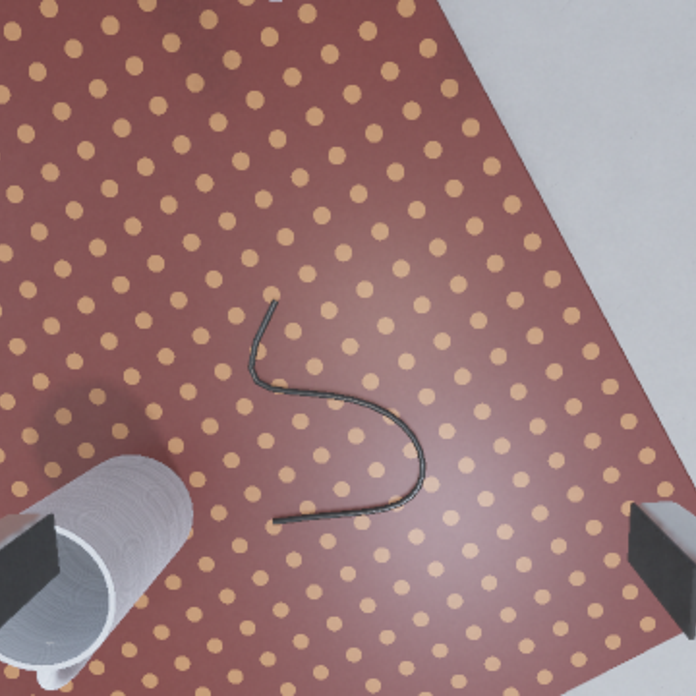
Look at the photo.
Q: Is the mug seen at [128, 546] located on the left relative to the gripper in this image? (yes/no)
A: yes
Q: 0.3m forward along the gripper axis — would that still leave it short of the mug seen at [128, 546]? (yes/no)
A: no
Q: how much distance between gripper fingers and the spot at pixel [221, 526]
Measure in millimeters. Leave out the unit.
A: 317
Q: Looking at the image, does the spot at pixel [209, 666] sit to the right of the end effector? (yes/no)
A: no
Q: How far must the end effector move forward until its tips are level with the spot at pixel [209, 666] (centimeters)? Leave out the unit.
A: 26.9
